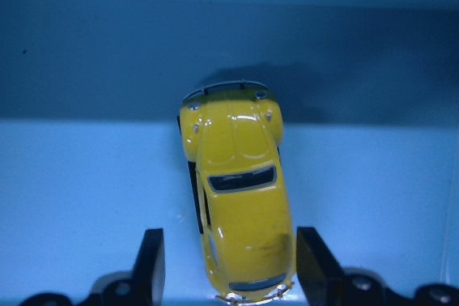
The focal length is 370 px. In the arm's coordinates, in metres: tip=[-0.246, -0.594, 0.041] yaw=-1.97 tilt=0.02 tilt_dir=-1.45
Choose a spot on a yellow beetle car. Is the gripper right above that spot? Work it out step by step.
Yellow beetle car: at (229, 120)
Where the gripper would land: (230, 248)
Error right in the picture ≈ 0.002 m
Error up in the picture ≈ 0.055 m
Picture right, in the arm's axes = (cos(yaw), sin(yaw)) = (cos(-1.97), sin(-1.97)) = (-0.389, -0.921)
Picture up, in the arm's axes = (-sin(yaw), cos(yaw)) = (0.921, -0.389)
Move = error right × picture right + error up × picture up = 0.002 × (-0.389, -0.921) + 0.055 × (0.921, -0.389) = (0.050, -0.023) m
Target = tip + move = (-0.246, -0.594) + (0.050, -0.023) = (-0.196, -0.617) m
Distance to move = √(0.050² + (-0.023)²) = 0.055 m
Lined up (within 0.02 m)? 0.055 ≥ 0.02, so no
